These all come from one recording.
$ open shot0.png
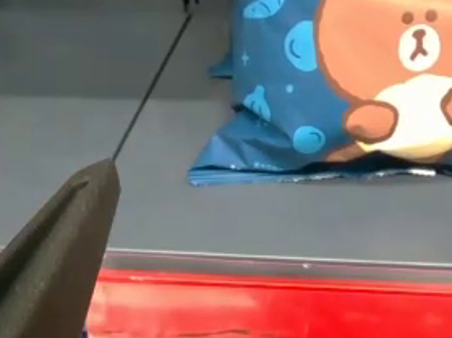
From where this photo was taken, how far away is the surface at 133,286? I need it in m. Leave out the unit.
0.235
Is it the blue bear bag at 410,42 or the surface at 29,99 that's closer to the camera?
blue bear bag at 410,42
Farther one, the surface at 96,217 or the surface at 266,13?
surface at 266,13
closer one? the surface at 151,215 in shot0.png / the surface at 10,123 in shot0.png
surface at 151,215 in shot0.png
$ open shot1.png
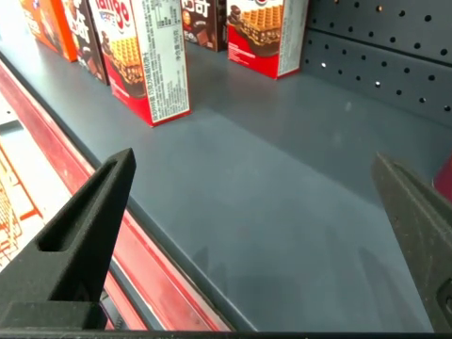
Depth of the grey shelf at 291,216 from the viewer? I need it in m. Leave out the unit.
0.240
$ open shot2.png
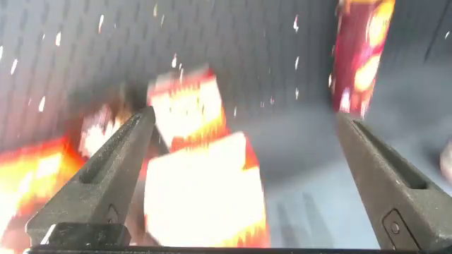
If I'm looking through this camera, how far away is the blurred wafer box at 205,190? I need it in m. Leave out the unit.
0.191
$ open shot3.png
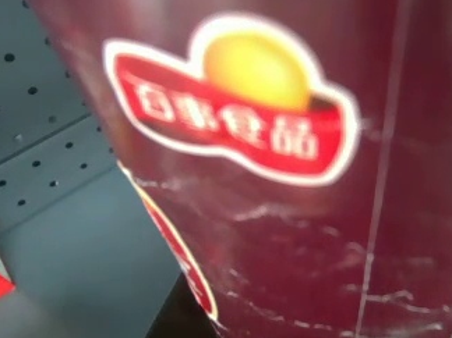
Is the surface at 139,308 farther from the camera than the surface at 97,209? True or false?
False
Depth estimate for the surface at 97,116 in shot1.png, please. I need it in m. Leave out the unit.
0.351
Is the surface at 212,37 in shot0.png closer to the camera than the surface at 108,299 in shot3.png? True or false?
False
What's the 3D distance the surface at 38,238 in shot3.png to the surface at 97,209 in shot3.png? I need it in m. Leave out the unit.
0.043
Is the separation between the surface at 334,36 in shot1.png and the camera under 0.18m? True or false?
False
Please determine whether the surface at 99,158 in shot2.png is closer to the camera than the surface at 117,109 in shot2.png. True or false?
True
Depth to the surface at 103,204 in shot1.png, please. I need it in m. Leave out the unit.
0.094
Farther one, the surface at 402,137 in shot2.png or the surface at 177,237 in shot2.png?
surface at 402,137 in shot2.png
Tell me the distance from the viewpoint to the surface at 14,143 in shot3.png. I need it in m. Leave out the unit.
0.321
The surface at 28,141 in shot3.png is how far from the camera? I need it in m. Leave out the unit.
0.324
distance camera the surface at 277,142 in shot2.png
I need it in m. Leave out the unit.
0.394
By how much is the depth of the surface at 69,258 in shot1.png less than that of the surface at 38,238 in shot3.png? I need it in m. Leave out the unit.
0.271
